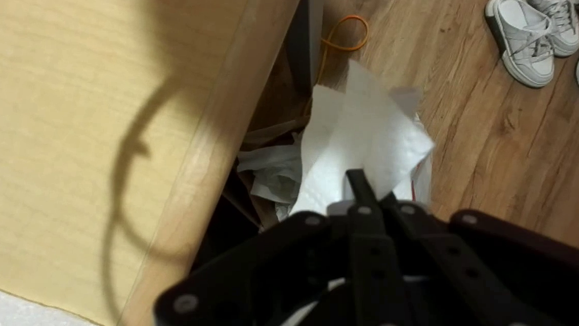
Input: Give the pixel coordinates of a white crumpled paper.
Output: <277, 169>
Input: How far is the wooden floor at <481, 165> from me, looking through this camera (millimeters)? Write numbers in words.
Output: nine hundred ninety-one millimetres
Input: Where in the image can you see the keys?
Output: no keys in view
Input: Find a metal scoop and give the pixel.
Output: no metal scoop visible
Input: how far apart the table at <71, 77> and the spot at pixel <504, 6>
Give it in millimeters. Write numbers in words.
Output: one thousand fourteen millimetres
